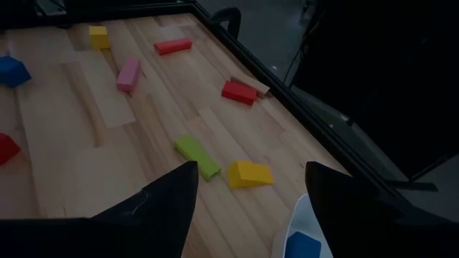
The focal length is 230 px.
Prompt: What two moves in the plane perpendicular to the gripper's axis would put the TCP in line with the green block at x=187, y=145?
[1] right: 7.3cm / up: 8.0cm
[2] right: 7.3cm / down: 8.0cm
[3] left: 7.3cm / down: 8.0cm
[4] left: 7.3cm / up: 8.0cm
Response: [3] left: 7.3cm / down: 8.0cm

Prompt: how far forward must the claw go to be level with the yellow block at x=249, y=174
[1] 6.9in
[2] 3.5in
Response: [1] 6.9in

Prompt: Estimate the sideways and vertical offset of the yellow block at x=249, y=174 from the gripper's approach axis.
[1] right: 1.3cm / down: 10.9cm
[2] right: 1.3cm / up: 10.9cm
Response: [1] right: 1.3cm / down: 10.9cm

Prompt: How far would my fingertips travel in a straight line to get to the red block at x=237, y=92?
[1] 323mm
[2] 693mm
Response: [1] 323mm

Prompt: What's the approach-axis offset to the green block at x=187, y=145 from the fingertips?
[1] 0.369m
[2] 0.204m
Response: [2] 0.204m

